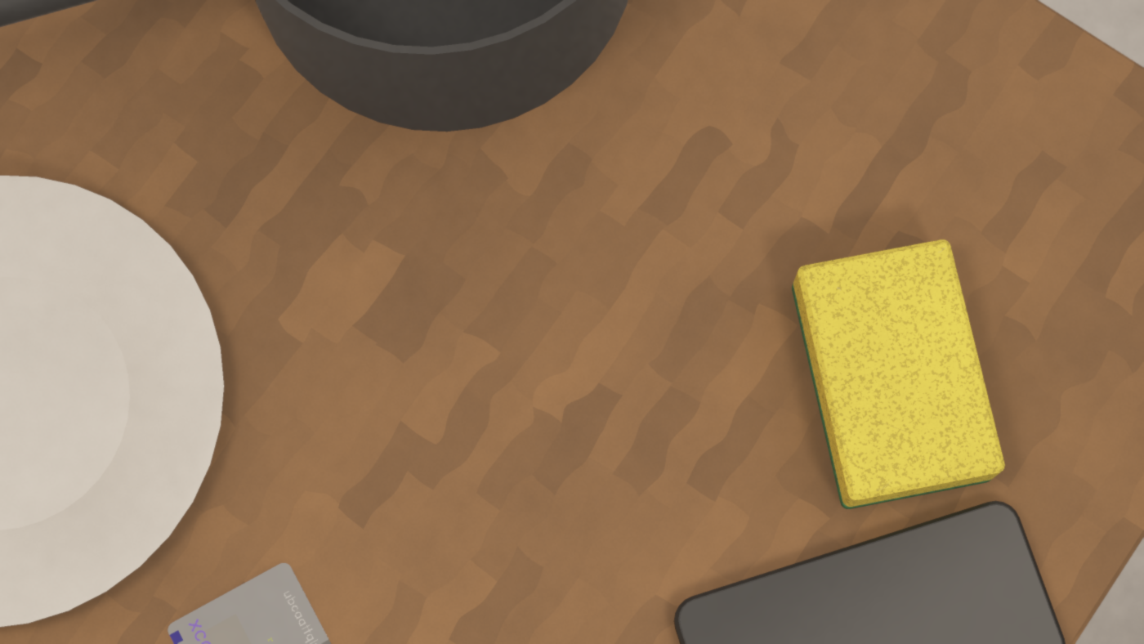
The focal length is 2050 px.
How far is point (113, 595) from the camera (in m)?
0.81
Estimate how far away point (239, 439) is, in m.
0.82
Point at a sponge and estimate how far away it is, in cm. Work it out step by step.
Position in the image: (896, 374)
Edges: (870, 253), (924, 494)
Apparent span = √((924 - 870)² + (494 - 253)²) = 247 px
True span ≈ 9.8 cm
Depth = focal length · true span / apparent span = 2050 · 9.8 / 247 = 81.3 cm
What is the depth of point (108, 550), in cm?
80.1
